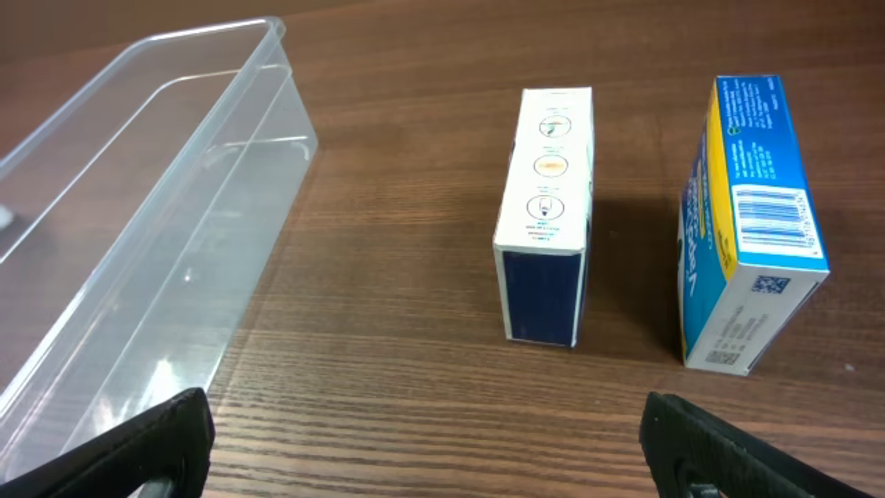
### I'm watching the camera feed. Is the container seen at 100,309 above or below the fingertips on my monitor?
The container seen at 100,309 appears above the fingertips in the photo.

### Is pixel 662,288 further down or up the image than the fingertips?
Pixel 662,288 is further up in the image.

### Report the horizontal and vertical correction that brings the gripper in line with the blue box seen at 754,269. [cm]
The move is 10.4 centimeters right and 0.4 centimeters up.

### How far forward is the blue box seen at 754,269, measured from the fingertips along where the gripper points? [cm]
Estimated 5.9 centimeters.

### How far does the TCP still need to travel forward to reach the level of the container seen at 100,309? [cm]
Approximately 8.3 centimeters.

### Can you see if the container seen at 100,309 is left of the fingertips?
yes

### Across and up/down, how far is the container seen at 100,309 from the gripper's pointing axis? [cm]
In the end effector's frame, pointing the fingers straight at the container seen at 100,309 calls for a shift of 14.0 centimeters left and 2.8 centimeters down.

